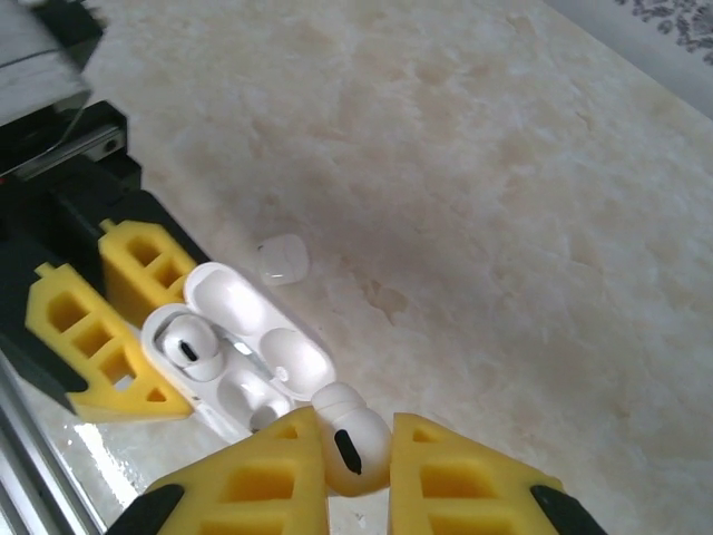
<question>Could you estimate the x, y, z coordinates of the lid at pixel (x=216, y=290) relative to the camera? I'd like them in cm, and the axes are x right, y down, z forward.</question>
<answer>(-4.6, 0.6, 14.4)</answer>
<question>how far is the earbud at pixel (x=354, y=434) from the camera along each axis (x right, y down, z forward)? give three numbers in cm.</question>
<answer>(0.0, 2.9, 7.8)</answer>
